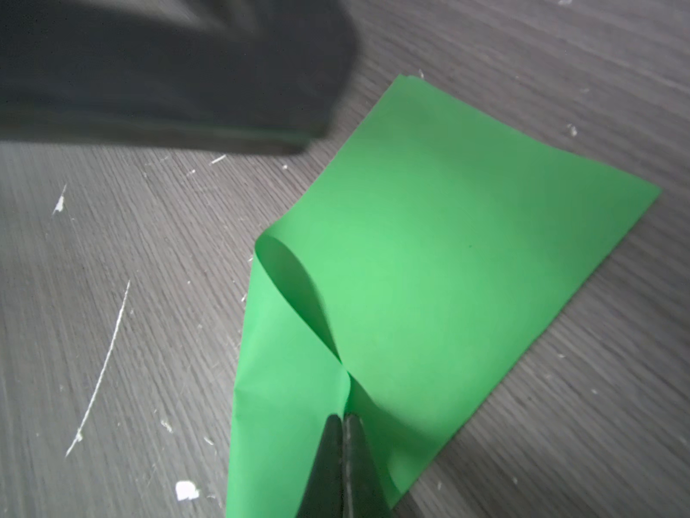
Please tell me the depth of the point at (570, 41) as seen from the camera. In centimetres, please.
around 10.6cm

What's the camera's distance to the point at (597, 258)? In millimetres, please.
around 86mm

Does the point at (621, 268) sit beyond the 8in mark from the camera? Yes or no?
no

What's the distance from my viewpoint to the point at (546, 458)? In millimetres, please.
around 78mm

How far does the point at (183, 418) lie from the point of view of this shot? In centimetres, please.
around 11.9cm

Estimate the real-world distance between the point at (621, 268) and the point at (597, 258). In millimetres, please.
around 6mm

